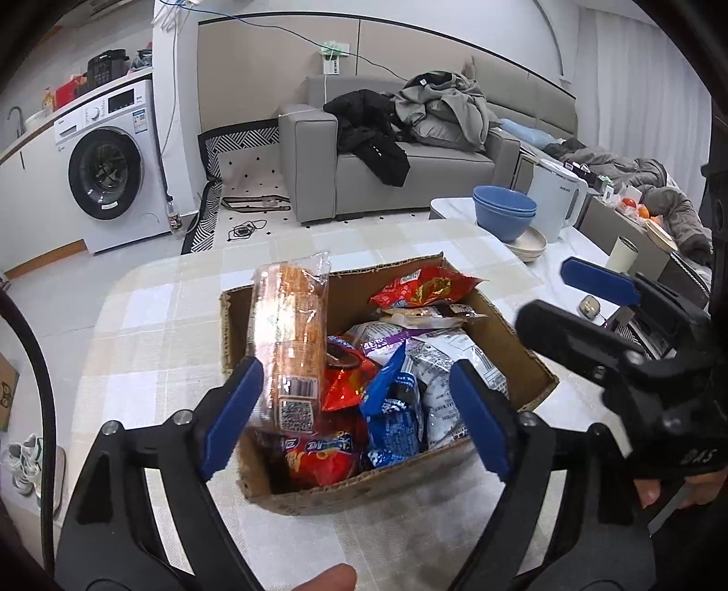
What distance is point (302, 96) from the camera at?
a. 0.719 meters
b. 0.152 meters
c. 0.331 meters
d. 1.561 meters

d

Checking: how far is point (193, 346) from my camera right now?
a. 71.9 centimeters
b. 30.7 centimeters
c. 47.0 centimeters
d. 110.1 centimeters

b

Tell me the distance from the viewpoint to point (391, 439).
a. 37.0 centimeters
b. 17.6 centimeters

b

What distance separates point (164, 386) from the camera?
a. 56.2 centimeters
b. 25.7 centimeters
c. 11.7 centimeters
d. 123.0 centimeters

b

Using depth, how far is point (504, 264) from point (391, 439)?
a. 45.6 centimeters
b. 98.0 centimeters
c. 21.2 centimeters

a

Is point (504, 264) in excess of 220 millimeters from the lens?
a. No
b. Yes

b

